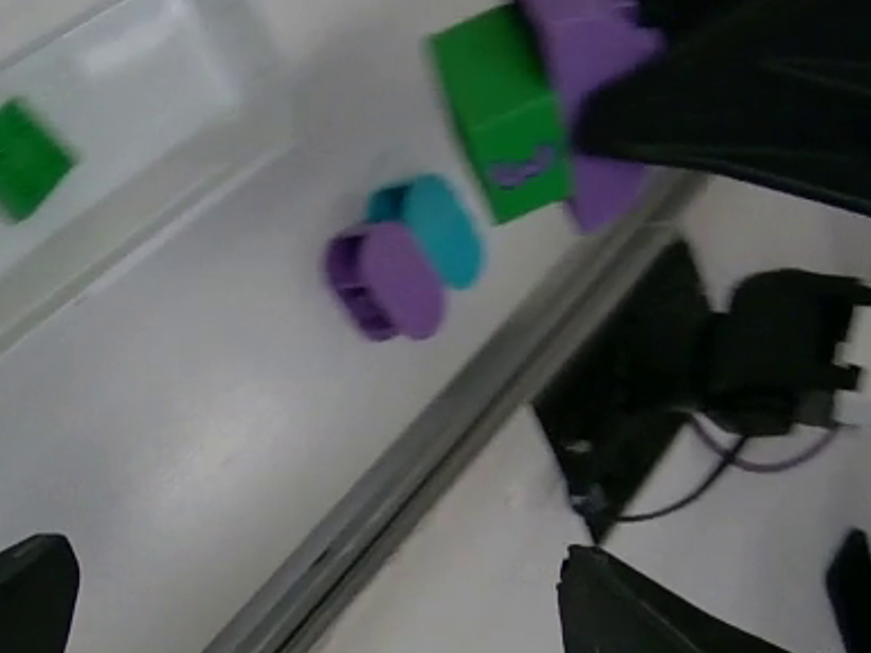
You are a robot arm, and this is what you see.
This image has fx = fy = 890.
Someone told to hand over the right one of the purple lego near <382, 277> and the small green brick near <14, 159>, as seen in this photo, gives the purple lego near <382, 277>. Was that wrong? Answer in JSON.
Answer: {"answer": "no"}
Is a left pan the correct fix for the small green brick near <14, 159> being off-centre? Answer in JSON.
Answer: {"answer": "yes"}
